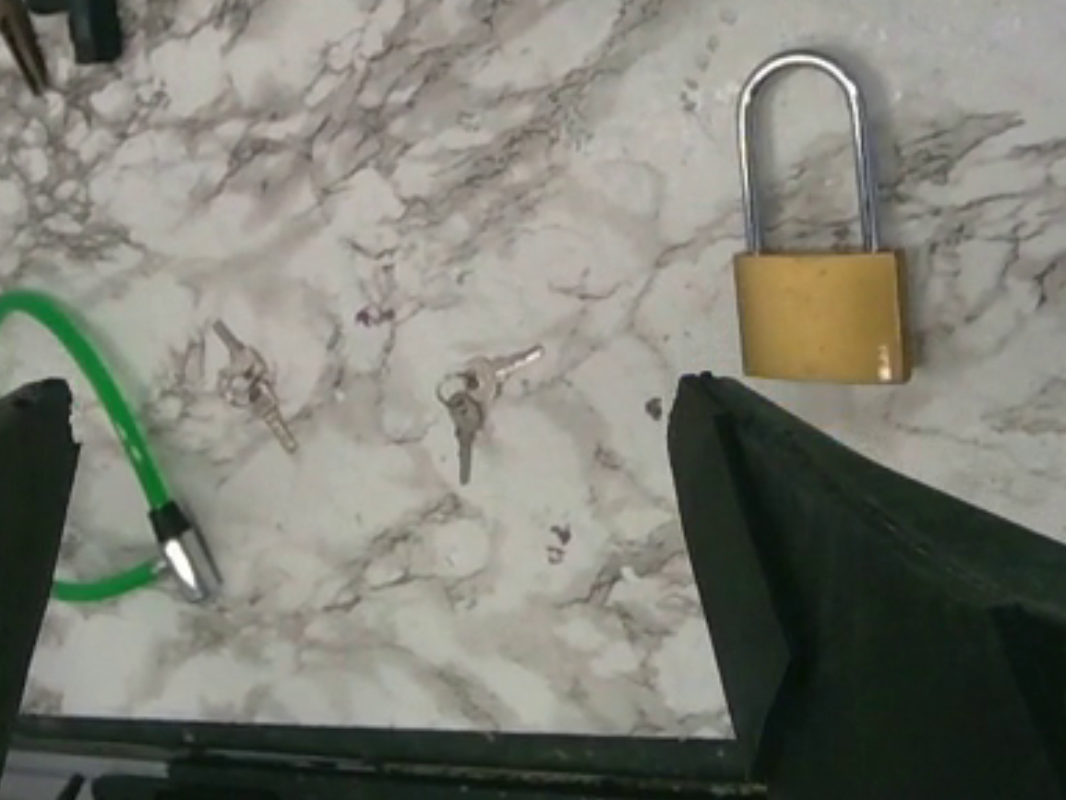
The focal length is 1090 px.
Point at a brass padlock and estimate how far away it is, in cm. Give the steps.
Location: (820, 316)
Opposite edges: (809, 53), (825, 379)
Size in pixels = sqrt((825 - 809)**2 + (379 - 53)**2) = 326 px
True size ~ 11.2 cm
Depth = focal length * true size / size in pixels = 1090 * 11.2 / 326 = 37.4 cm
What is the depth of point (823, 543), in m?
0.096
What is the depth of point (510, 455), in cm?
48.4
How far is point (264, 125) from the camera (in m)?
0.539
